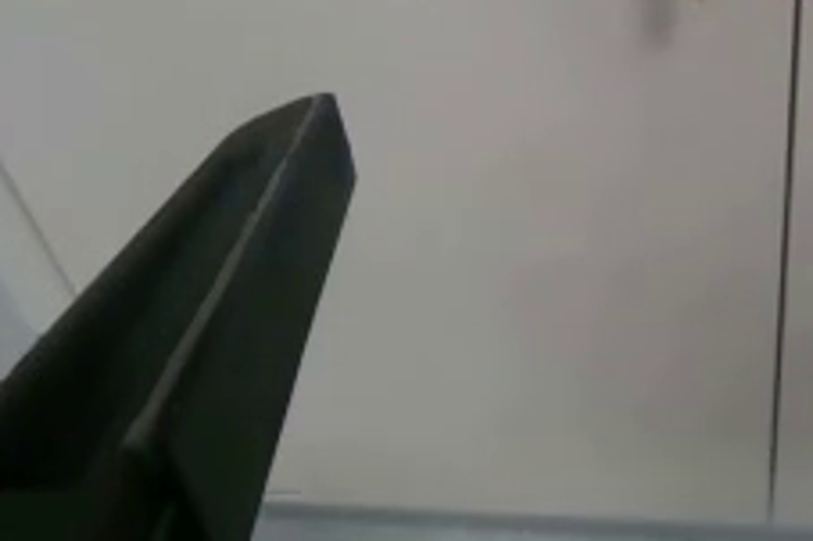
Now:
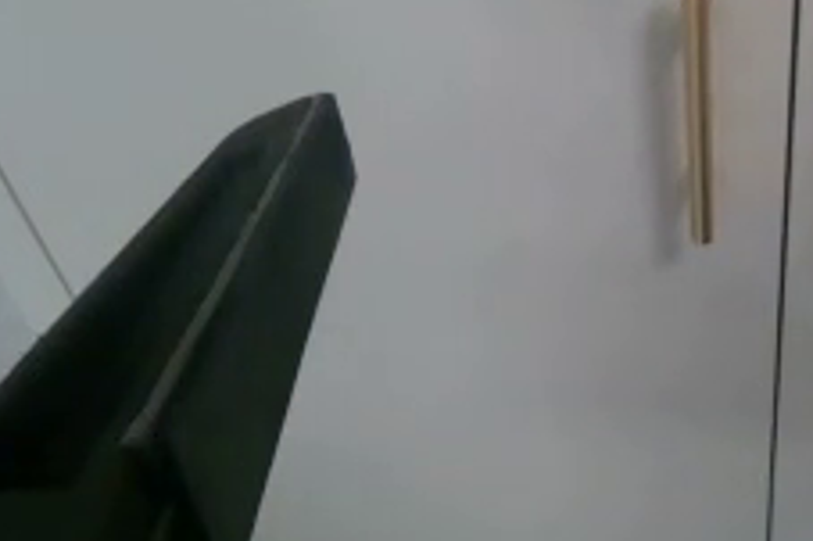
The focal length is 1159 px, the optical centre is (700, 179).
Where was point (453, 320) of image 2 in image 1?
[410, 128]
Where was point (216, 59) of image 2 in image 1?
out of view
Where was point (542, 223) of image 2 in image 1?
out of view
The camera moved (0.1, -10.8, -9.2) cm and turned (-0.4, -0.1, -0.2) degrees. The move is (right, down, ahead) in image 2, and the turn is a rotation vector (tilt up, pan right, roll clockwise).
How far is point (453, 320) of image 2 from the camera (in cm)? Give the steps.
In image 1: (410, 128)
Lens distortion: small
With the camera's turn undone = (410, 128) rotated by (0.4, 0.1, 0.2) degrees = (412, 119)
Parallax in y = 119 - 320 = -201 px
Pixels from centre = 119 - 179 = -60 px
Depth = (focal length * move down - pixels from centre * move ahead) / parallax = (1159 * (-10.8) - (-60) * (-9.2)) / (-201) = (-12517.2 - 552) / (-201) = -13069.2 / (-201) = 65.0 cm
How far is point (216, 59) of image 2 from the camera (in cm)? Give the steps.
In image 1: out of view, so can't triangulate
Estimated depth ≈ 52.3 cm
